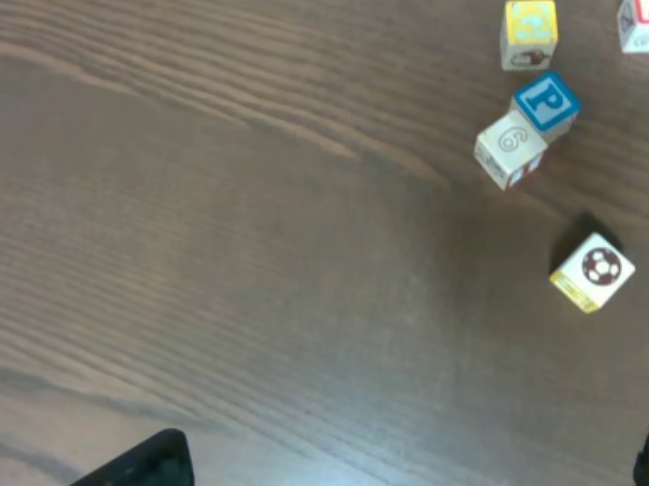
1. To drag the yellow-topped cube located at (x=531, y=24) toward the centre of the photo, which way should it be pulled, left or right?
left
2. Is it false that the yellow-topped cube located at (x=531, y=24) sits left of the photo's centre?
yes
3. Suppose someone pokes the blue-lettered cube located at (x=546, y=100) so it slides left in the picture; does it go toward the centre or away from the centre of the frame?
toward the centre
